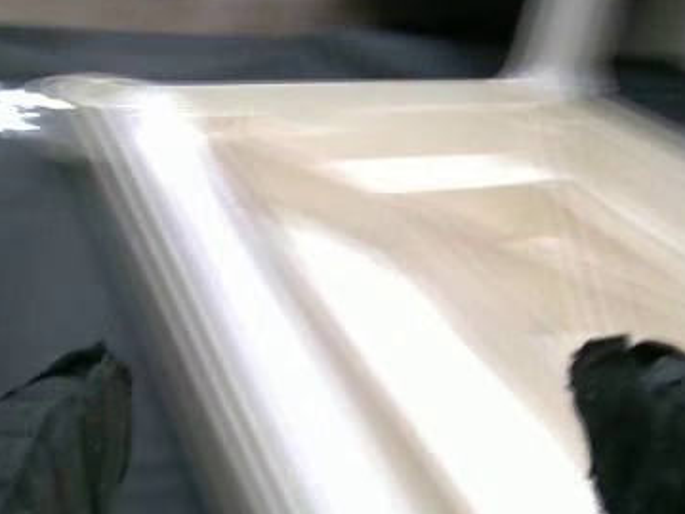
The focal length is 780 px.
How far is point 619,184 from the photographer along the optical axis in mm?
451

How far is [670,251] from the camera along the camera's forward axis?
39.4 centimetres

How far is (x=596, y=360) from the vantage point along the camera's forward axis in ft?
0.333

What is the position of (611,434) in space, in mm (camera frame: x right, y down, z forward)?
(32, 21, 94)

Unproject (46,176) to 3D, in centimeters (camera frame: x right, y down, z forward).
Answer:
(-17.0, -4.6, 43.7)

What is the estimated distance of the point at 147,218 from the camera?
0.354m

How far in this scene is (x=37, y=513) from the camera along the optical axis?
0.069 m

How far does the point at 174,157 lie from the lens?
15.30 inches

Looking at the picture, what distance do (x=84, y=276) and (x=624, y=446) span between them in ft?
1.001

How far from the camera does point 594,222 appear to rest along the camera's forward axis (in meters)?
0.412

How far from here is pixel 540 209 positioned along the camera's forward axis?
16.40 inches

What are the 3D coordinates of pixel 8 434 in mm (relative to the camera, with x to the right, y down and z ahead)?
(-33, 18, 74)

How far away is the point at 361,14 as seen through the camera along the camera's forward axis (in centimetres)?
90.6
